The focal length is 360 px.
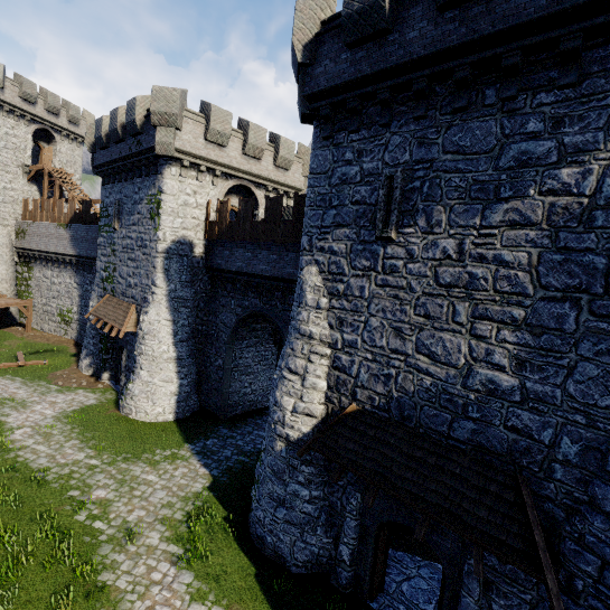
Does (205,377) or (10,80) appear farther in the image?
(10,80)

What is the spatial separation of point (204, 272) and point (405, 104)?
14709 mm

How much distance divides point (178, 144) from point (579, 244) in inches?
690

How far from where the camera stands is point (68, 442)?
53.4 feet

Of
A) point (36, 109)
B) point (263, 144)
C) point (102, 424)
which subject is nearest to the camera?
point (102, 424)

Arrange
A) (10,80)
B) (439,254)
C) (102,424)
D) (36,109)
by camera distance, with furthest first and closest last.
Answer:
(36,109) → (10,80) → (102,424) → (439,254)

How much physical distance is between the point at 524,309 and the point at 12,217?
139ft

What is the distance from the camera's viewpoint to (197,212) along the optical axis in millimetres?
19812

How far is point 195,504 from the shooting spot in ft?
43.9

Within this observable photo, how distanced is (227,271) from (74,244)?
18.5 m

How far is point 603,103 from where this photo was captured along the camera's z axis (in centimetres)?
666

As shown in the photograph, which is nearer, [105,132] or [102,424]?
[102,424]

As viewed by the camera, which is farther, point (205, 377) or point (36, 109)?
point (36, 109)

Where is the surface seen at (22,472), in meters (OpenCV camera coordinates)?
(-10.96, 6.49, 13.91)

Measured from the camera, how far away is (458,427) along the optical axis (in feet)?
28.1

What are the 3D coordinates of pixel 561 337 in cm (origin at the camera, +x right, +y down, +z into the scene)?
(503, 62, 721)

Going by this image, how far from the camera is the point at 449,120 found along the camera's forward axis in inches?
335

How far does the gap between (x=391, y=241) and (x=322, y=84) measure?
526 centimetres

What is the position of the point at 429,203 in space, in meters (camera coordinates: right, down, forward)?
(3.08, -2.56, 8.90)

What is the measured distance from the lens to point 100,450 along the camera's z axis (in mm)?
15987

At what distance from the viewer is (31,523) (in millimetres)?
11591

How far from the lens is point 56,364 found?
25.3 m

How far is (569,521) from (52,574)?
1276 centimetres
